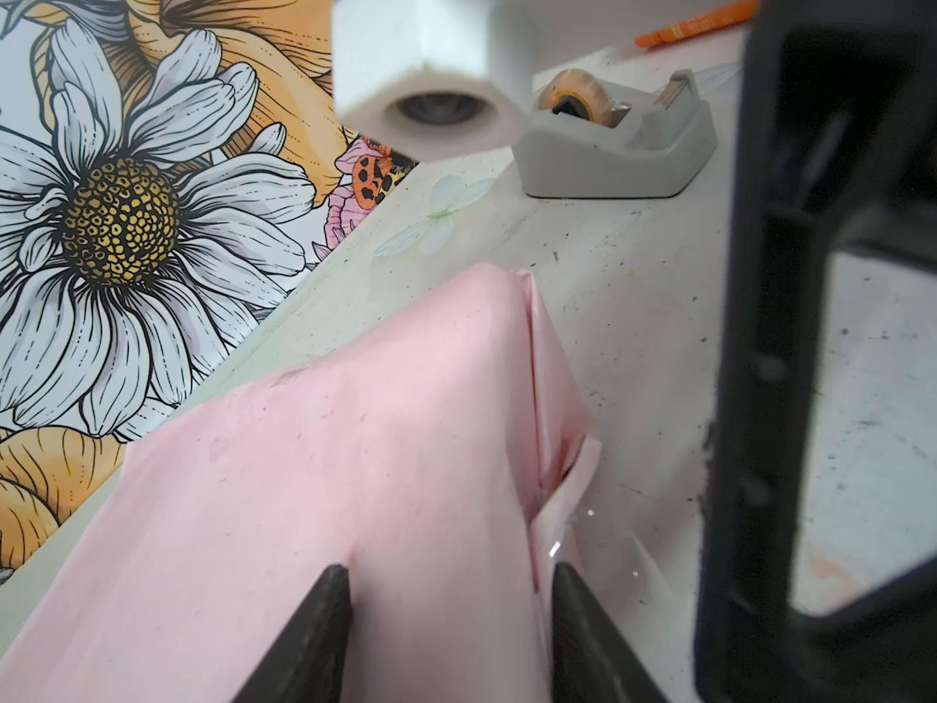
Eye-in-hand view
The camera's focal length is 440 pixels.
> If I wanted my jaws lined up with the grey tape dispenser at <612, 148>, how far would I slide sideways?
Approximately 3.7 inches right.
> find the forward offset of the grey tape dispenser at <612, 148> from the fingertips along the gripper's axis
8.2 inches forward.
> What vertical offset, in the gripper frame, lies between the grey tape dispenser at <612, 148> and the gripper's approach axis?
Move 2.7 inches up.
